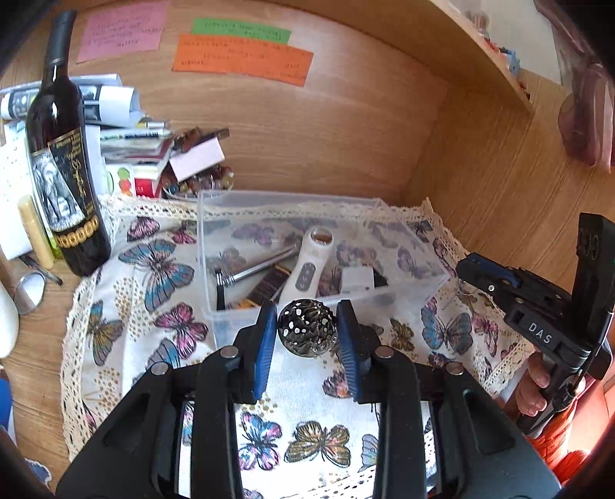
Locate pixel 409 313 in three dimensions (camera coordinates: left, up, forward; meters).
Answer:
(-0.133, -0.085, 0.283)

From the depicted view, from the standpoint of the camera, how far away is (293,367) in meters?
0.192

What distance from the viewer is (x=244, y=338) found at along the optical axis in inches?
3.52

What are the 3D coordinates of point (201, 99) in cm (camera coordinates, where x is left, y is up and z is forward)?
(15.9, 22.2, 27.5)

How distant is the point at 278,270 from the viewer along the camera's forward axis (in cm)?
26.1

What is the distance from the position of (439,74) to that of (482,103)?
107mm

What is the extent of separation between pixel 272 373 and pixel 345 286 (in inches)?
4.77

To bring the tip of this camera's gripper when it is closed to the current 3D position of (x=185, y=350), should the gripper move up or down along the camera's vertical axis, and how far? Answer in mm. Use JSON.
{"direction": "down", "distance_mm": 54}

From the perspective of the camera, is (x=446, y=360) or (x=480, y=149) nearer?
(x=446, y=360)

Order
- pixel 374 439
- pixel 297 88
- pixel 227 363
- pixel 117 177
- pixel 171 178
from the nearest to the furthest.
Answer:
pixel 227 363
pixel 374 439
pixel 117 177
pixel 171 178
pixel 297 88

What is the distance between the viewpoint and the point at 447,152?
41.1 centimetres

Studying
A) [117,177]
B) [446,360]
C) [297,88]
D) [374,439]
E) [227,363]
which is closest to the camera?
[227,363]

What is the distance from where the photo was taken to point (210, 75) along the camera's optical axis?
10.02 inches

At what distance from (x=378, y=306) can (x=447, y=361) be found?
0.389 ft

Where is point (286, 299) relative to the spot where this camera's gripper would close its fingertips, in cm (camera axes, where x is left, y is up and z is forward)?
(2.1, -1.6, 9.6)

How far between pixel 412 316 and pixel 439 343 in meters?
0.054

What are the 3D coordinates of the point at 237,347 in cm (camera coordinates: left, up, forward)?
(2.7, -3.8, 8.2)

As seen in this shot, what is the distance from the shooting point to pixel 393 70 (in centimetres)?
32.4

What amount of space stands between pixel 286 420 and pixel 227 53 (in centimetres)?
43.8

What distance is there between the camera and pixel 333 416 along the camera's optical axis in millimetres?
164

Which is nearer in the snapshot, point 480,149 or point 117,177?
point 117,177

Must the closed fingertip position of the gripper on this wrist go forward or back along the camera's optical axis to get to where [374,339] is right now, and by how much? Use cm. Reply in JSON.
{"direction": "back", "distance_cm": 4.3}

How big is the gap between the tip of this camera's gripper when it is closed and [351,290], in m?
0.134

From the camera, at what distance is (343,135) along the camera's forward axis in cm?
40.0

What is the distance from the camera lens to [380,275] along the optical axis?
305 millimetres

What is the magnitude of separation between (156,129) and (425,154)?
52.3 cm
